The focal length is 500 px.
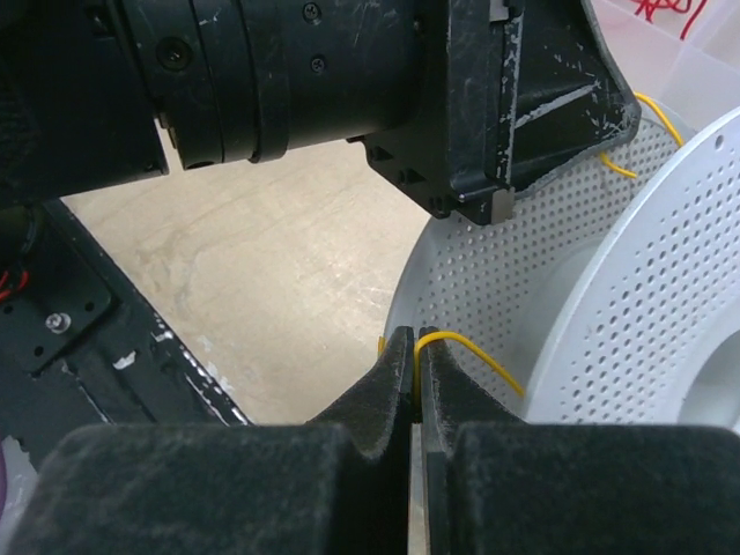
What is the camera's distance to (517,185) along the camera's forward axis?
147mm

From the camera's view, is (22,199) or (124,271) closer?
(22,199)

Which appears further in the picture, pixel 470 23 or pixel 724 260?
pixel 724 260

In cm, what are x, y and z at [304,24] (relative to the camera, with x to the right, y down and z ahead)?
(-1.2, -4.9, 9.9)

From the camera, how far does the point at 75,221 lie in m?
0.379

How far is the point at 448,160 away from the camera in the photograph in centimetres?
11.6

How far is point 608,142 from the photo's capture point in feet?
0.555

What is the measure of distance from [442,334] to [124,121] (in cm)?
8.8

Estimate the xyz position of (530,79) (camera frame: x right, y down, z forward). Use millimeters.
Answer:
(46, -57, 140)

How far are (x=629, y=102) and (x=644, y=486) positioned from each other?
172 mm

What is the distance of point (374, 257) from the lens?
1.077 ft

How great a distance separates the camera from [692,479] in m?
0.030

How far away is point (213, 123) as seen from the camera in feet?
0.340

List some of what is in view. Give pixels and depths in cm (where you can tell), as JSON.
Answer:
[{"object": "translucent tray", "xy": [732, 46], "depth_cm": 32.0}, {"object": "table", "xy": [269, 266], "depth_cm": 34.1}, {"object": "yellow cable", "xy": [466, 343]}, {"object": "white perforated spool", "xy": [732, 231], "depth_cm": 12.5}]

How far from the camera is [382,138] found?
0.476ft

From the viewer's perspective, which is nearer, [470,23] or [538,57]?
[470,23]

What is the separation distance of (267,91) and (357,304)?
0.740 feet

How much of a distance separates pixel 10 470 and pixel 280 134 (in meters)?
0.324
